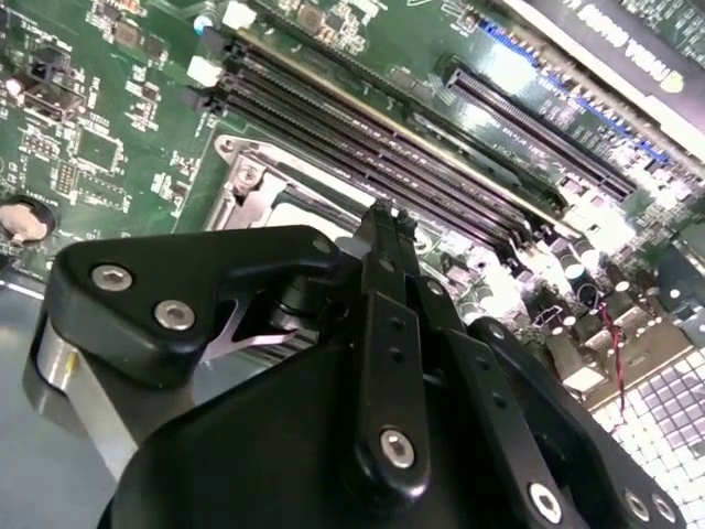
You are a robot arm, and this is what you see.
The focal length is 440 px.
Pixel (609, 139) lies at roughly 167 millimetres from the camera.
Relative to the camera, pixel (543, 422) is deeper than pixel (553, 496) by 31 millimetres.
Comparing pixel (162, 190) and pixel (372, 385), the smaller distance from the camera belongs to pixel (372, 385).
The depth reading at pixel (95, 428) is 70 millimetres.
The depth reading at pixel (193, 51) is 152 millimetres.
